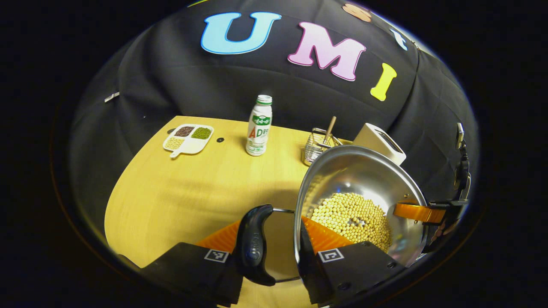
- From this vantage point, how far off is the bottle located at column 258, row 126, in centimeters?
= 35.4
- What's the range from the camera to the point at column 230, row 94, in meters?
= 0.547
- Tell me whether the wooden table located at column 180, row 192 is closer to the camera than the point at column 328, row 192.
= No
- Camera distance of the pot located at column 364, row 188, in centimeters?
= 22.4
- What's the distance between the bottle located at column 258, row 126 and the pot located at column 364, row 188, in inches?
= 12.0
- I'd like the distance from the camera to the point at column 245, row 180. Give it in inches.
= 13.8
